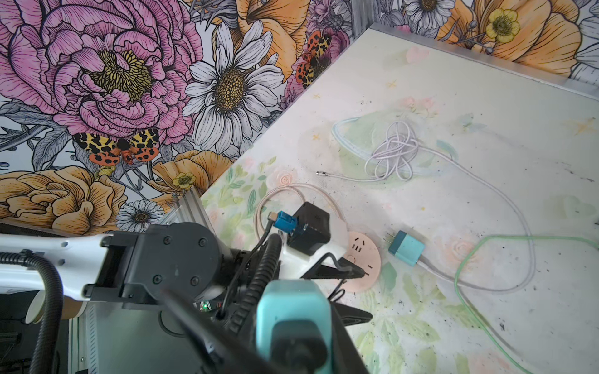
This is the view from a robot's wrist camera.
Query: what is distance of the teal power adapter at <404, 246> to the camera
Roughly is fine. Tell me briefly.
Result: I'd say 36 centimeters.
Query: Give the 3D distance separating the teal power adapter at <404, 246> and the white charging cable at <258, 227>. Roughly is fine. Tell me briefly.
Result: Estimated: 32 centimeters.
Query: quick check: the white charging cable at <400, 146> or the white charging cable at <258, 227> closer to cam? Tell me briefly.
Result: Should be the white charging cable at <400, 146>.
